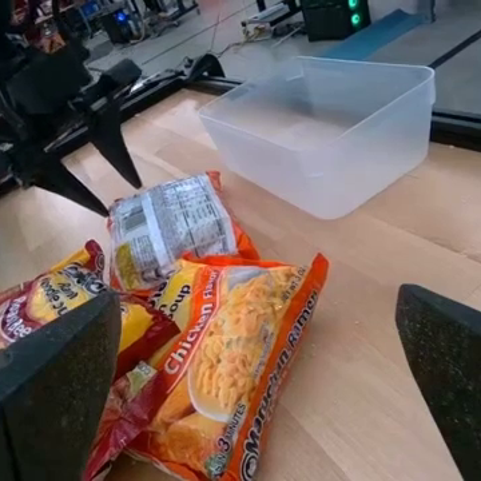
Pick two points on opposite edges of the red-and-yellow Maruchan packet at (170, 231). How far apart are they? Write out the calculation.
Actual size ≈ 9.4 cm
Edges: (112, 248), (230, 215)
Size in the image = √((230 - 112)² + (248 - 215)²) = 123 px
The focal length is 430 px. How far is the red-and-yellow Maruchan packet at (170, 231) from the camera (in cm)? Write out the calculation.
Depth = focal length · actual size / size in the image = 430 · 9.4 / 123 = 32.9 cm
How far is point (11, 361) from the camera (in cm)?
7.1
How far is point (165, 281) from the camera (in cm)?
28.7
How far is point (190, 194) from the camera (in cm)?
35.9
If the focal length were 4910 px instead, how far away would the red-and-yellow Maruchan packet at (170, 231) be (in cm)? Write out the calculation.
Depth = focal length · actual size / size in the image = 4910 · 9.4 / 123 = 375.2 cm
